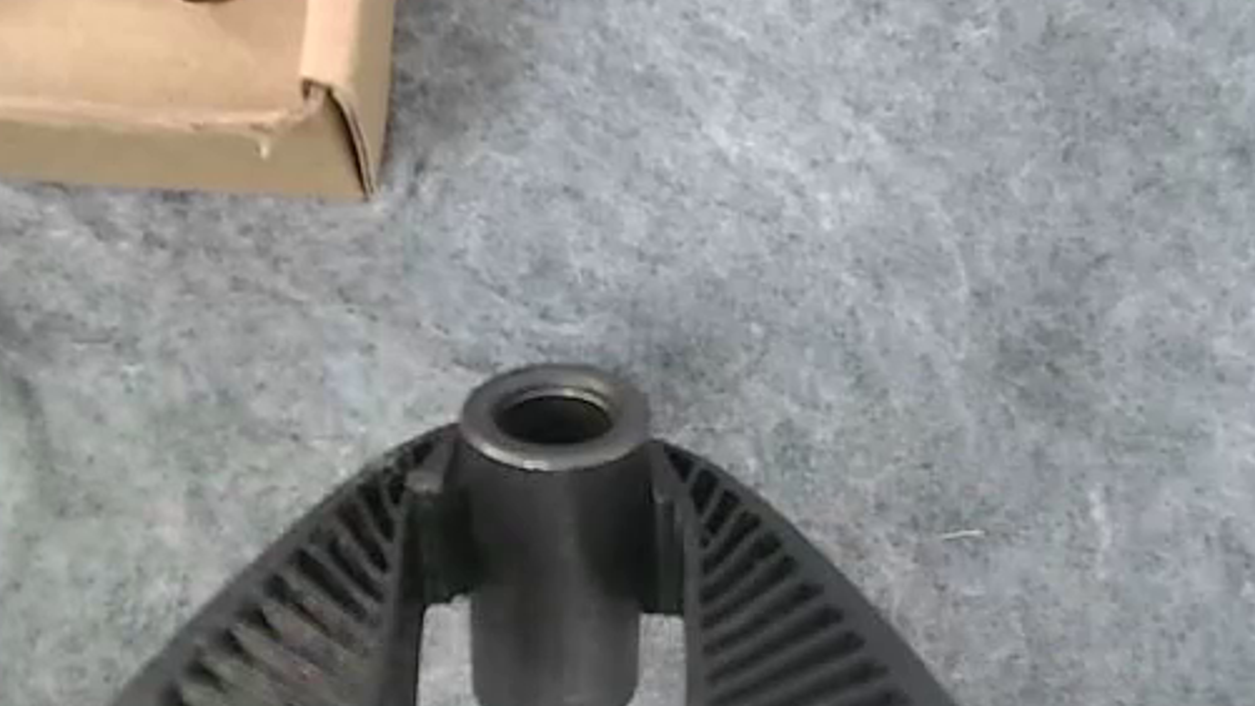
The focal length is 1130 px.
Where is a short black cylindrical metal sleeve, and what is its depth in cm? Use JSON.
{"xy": [549, 464], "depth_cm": 11.1}
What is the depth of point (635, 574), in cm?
12.2
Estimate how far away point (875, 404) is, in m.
0.157
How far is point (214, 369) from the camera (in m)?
0.152
